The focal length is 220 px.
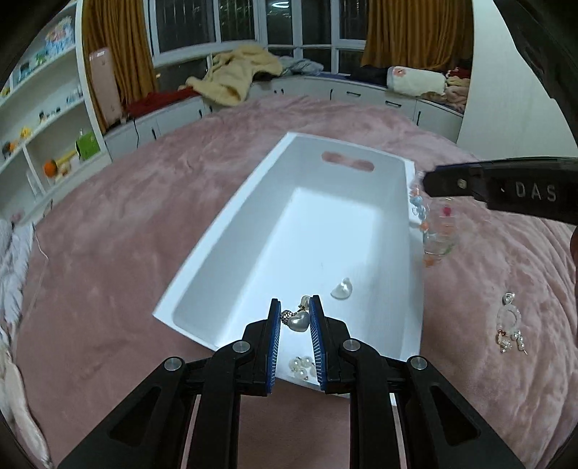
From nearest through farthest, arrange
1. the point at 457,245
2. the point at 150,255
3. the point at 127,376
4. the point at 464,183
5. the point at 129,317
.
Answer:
the point at 464,183
the point at 127,376
the point at 129,317
the point at 150,255
the point at 457,245

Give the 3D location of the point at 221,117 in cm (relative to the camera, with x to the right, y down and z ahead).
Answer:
(-29.1, -55.1, 78.0)

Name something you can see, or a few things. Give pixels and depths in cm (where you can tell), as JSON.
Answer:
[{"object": "bedspread", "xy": [108, 252], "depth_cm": 26.8}, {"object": "bracelet", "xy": [433, 231]}, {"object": "pearl heart earring", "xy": [299, 320], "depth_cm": 11.4}, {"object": "white rectangular bin", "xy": [252, 245], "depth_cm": 25.3}]

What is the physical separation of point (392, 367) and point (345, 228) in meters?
0.262

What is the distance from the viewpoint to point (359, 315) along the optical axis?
0.769ft

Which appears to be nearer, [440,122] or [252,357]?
[252,357]

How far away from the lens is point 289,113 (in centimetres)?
71.5

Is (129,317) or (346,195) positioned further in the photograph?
(346,195)

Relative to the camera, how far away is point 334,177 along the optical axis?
327mm

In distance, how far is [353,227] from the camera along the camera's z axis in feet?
1.040

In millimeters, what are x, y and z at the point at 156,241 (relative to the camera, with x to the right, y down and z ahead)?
(-192, -9, 273)

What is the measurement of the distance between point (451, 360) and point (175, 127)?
1.619 m

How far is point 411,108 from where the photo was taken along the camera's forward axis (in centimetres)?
121.7

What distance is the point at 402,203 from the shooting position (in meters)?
0.228

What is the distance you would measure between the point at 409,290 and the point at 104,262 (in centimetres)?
39.2

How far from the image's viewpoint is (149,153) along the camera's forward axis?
2.051ft

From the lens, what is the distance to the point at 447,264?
0.270m

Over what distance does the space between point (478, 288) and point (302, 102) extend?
907 millimetres
